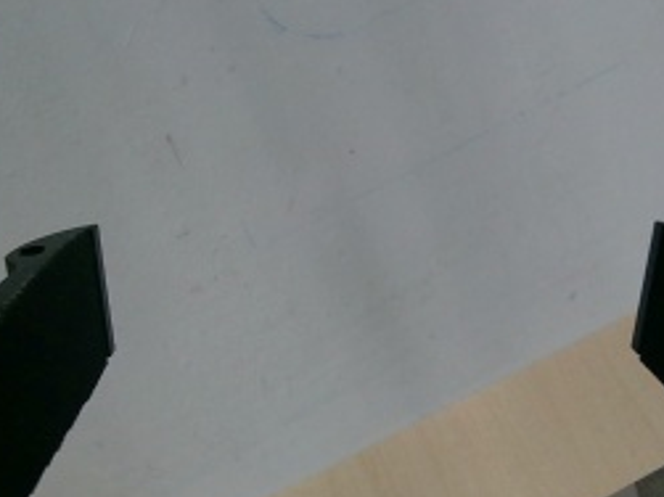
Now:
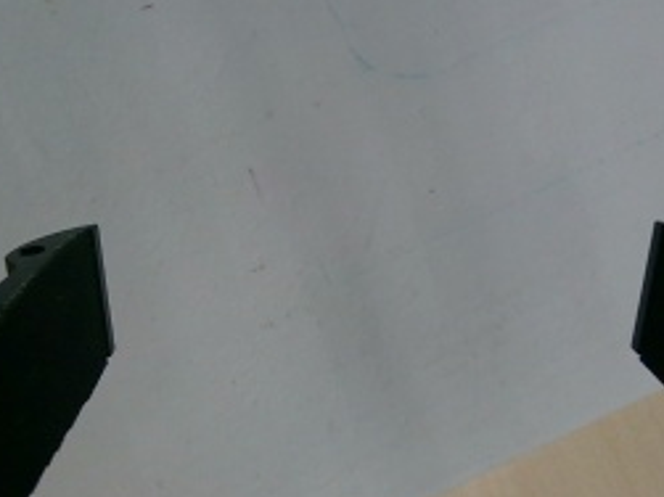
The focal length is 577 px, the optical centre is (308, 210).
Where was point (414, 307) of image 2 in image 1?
[340, 267]
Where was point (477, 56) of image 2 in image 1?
[393, 13]
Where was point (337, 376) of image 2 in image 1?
[268, 336]
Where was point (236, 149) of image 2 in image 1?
[153, 117]
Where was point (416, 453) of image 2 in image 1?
[350, 406]
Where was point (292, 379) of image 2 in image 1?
[223, 341]
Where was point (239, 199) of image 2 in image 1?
[159, 167]
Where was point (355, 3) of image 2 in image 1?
out of view
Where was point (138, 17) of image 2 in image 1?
out of view
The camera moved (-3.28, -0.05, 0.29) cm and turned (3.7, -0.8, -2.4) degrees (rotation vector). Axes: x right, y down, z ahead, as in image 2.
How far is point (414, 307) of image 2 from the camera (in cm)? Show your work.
In image 1: (340, 267)
Lens distortion: small
Corrected for the turn = (340, 267) rotated by (-3.7, 0.8, 2.4) degrees = (345, 306)
Disparity in x = 345 - 414 = -69 px
Pixels from centre = 345 - 308 = 37 px
Depth = (focal length × move right - pixels from centre × move ahead) / disparity = (577 × (-3.28) - 37 × 0.29) / (-69) = (-1892.56 - 10.73) / (-69) = -1903.29 / (-69) = 27.6 cm
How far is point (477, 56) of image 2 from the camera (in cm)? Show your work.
In image 1: (393, 13)
Lens distortion: small
Corrected for the turn = (393, 13) rotated by (-3.7, 0.8, 2.4) degrees = (407, 57)
Disparity in x = 407 - 477 = -70 px
Pixels from centre = 407 - 308 = 99 px
Depth = (focal length × move right - pixels from centre × move ahead) / disparity = (577 × (-3.28) - 99 × 0.29) / (-70) = (-1892.56 - 28.71) / (-70) = -1921.27 / (-70) = 27.4 cm
